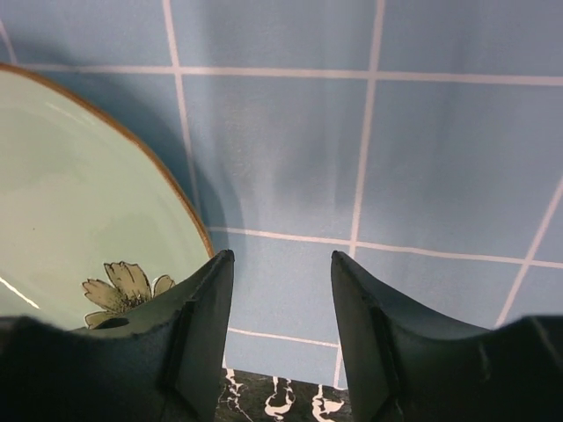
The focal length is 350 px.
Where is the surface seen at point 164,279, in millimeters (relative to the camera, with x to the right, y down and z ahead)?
(-72, 39, 206)

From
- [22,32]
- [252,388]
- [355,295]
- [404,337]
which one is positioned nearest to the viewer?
[404,337]

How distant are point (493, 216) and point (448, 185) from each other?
2.7cm

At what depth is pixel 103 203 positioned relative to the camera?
0.195m

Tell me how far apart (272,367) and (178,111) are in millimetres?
184

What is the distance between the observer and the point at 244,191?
174 millimetres

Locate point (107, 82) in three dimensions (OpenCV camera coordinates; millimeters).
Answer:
(-82, -61, 158)

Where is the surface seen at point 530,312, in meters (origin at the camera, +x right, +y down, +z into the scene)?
(0.128, 0.051, 0.178)

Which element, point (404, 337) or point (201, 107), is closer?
point (404, 337)

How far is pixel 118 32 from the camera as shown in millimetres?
145

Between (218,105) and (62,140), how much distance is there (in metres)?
0.087

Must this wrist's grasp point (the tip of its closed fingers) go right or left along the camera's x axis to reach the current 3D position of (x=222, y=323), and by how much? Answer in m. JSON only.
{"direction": "left", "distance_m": 0.021}

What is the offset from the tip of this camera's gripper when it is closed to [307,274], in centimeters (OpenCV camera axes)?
(1.4, 1.4, 4.5)

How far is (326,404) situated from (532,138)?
0.224 metres

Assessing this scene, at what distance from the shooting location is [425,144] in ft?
0.476

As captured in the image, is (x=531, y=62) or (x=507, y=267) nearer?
(x=531, y=62)

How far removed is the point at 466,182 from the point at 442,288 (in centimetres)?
6.2

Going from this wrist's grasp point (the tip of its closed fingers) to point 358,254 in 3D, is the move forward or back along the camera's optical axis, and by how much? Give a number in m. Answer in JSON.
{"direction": "forward", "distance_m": 0.031}

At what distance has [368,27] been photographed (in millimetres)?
127

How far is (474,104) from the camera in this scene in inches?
5.25

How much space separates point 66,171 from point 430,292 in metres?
0.208

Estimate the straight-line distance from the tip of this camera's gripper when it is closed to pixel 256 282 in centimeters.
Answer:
6.2

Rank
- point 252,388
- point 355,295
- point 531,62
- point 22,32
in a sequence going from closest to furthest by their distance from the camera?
1. point 355,295
2. point 531,62
3. point 22,32
4. point 252,388

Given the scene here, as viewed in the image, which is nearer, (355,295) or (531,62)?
(355,295)

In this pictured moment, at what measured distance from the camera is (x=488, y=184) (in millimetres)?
148

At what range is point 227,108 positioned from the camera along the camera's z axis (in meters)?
0.154

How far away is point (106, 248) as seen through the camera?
0.211 metres
